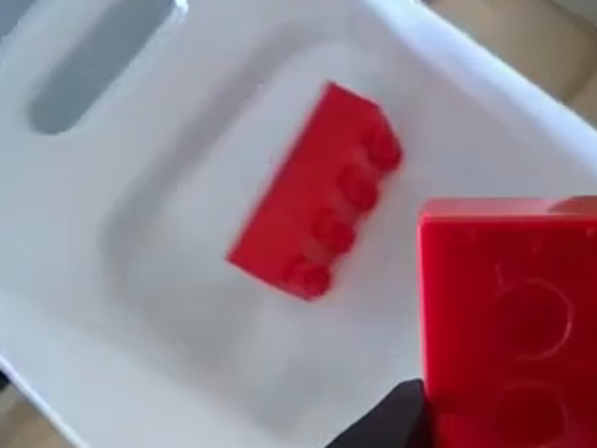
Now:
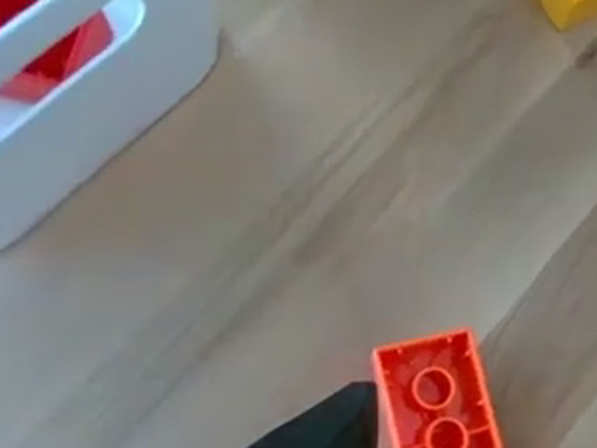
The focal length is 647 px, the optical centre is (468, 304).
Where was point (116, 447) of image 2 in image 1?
out of view
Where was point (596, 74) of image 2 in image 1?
out of view
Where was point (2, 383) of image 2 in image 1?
out of view
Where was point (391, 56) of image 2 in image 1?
out of view
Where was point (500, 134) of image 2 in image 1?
out of view
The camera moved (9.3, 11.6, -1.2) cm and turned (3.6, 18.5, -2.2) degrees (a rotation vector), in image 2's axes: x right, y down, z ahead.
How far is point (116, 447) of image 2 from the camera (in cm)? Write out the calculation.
In image 1: out of view, so can't triangulate
Depth by eye ≈ 19.6 cm
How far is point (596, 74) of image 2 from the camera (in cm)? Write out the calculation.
In image 1: out of view, so can't triangulate
Depth by eye ≈ 25.9 cm
